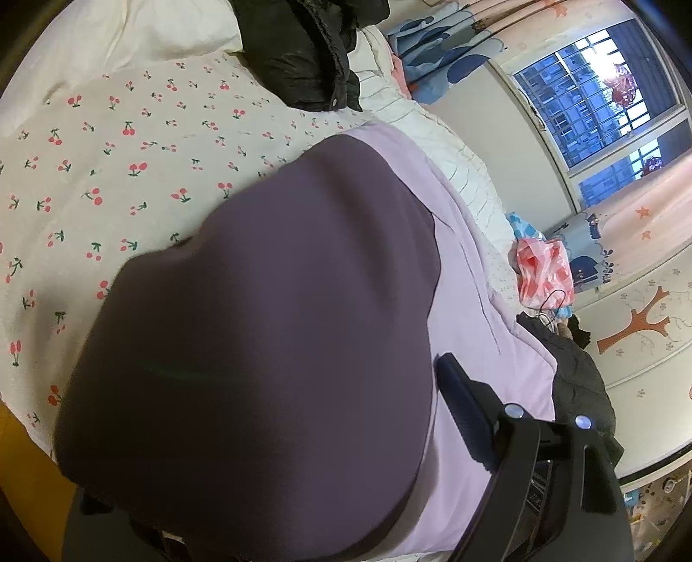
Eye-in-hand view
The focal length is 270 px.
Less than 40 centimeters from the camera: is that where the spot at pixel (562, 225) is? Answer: no
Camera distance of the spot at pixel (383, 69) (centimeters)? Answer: 63.7 centimeters
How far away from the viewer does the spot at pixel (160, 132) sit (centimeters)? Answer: 15.3 centimeters
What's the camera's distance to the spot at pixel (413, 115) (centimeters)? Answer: 66.9 centimeters
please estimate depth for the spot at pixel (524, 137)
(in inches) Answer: 32.7 inches
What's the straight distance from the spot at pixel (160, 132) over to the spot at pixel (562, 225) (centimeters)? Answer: 155.8 centimeters
